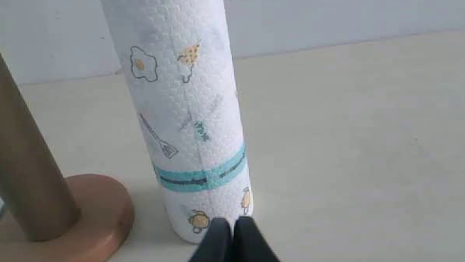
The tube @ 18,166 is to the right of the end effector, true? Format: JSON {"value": false}
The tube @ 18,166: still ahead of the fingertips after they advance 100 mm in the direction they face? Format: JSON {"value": true}
